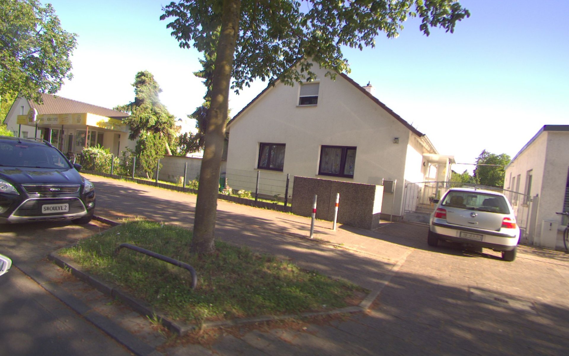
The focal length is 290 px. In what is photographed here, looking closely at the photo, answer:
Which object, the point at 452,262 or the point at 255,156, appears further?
the point at 255,156

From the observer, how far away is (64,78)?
58.6 ft

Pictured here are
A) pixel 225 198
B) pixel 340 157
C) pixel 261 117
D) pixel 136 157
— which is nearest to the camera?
pixel 225 198

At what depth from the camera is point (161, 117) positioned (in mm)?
17189

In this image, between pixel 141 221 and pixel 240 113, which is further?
pixel 240 113

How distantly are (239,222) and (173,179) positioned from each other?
11902 mm

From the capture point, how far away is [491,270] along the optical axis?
5526mm

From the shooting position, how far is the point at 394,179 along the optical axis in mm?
10780

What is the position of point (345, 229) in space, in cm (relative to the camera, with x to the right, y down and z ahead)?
(168, 117, 824)

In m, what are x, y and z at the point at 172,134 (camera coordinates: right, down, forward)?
(-6.79, -2.97, 17.57)

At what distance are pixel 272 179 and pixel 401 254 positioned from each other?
8.30 metres

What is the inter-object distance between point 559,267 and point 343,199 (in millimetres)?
5038

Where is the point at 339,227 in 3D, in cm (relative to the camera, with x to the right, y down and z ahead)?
(152, 114, 824)

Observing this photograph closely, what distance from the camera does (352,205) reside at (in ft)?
28.7

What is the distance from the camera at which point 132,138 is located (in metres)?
18.2

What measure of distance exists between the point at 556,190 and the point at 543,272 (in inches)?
165

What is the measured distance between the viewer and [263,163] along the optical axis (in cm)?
1458

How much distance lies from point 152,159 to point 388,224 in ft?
42.7

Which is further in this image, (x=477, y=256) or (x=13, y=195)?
(x=477, y=256)

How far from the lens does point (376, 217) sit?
8.61 m

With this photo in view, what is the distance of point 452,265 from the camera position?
559cm

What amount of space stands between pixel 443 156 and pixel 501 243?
821cm

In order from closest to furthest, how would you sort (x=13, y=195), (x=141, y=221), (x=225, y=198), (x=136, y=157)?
(x=13, y=195) → (x=141, y=221) → (x=225, y=198) → (x=136, y=157)
